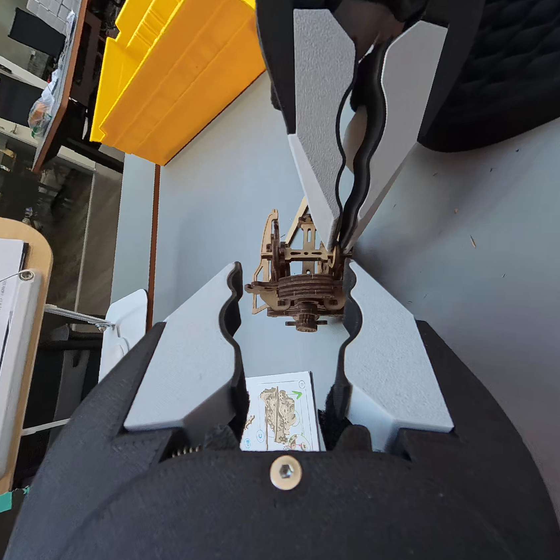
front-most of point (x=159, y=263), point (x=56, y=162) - point (x=159, y=263)
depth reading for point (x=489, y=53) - 6.0 in
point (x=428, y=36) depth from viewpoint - 4.3 in
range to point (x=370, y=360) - 3.0 in
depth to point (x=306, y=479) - 1.9 in
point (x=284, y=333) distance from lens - 9.3 in
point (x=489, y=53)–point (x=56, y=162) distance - 214.4 in
